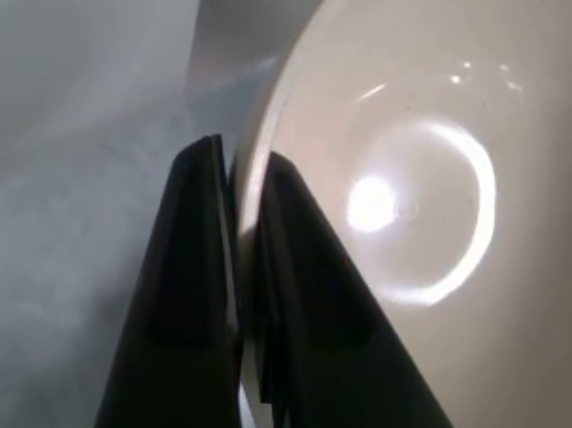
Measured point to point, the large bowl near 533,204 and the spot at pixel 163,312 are 5 inches apart.
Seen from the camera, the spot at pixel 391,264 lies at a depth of 7 inches.
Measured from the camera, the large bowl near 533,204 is 7 inches away.
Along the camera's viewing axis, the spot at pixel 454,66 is 6 inches out.
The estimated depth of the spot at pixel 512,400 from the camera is 7 inches.
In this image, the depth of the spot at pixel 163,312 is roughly 3 inches.
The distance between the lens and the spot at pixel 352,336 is 3 inches.
